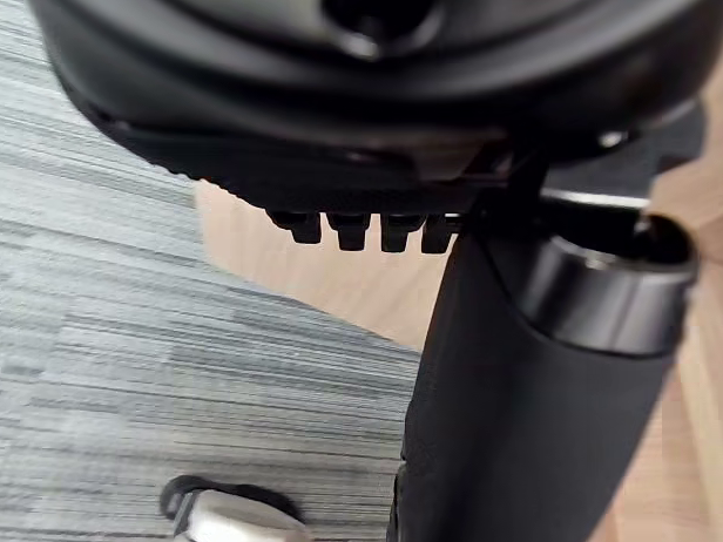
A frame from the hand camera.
distance from camera to the surface at <269, 406> (cm): 56.9
the surface at <215, 347> distance from viewpoint (cm): 58.2
3D distance between the surface at <269, 406> and the surface at <700, 480> (cm): 52.5
estimated 3D distance, the surface at <542, 493> to the surface at <443, 458> (cm): 1.7
the surface at <215, 347> to the surface at <606, 380> straight line (cm): 61.3
the surface at <443, 458> camera range (cm): 6.1
the surface at <700, 480> to the surface at <606, 380> depth separation (cm): 19.2
closer: the surface at <344, 517> or the surface at <542, 493>: surface at <542, 493>
